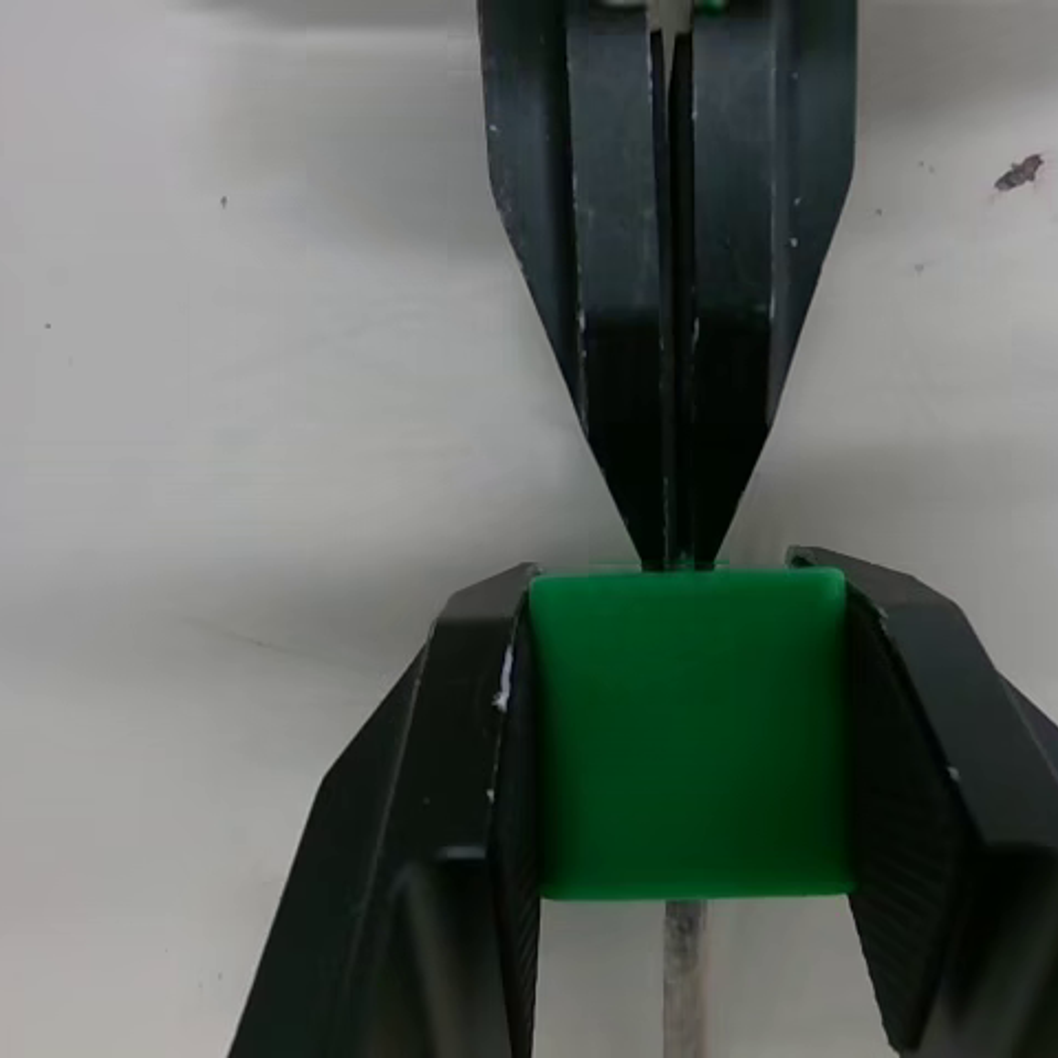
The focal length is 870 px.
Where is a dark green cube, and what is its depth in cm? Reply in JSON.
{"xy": [686, 739], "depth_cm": 7.6}
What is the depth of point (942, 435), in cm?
10.2
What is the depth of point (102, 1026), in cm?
9.5
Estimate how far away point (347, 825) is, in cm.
6.1
